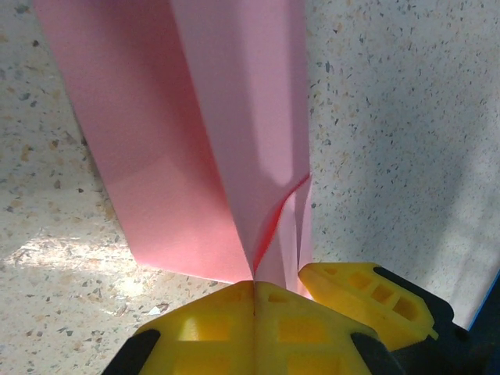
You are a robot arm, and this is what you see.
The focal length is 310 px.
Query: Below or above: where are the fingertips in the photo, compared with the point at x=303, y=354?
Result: Above
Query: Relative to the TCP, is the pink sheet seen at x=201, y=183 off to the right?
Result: No
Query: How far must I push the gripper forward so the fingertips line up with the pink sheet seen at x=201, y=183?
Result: Approx. 4.1 cm
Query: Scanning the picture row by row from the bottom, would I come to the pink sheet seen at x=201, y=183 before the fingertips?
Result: No
